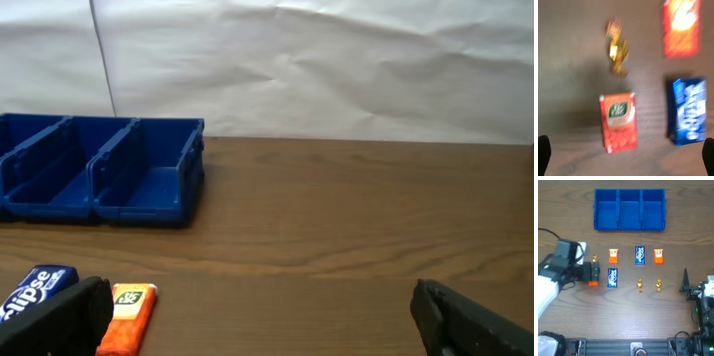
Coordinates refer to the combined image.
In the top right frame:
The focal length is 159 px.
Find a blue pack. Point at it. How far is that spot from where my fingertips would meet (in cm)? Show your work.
Where the fingertips would meet: at (623, 147), depth ≈ 9.6 cm
Blue pack: at (688, 112), depth ≈ 18.1 cm
Forward = object depth - fingertip depth = 18.1 - 9.6 = 8.5 cm
Right of the fingertips ≈ 7.4 cm
Down from the fingertips ≈ -0.9 cm
Total distance = √(forward² + right² + down²) = √(8.5² + 7.4² + (-0.9)²) = 11.3 cm
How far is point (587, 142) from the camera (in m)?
0.180
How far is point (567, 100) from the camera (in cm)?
17.2
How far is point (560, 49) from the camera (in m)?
0.168
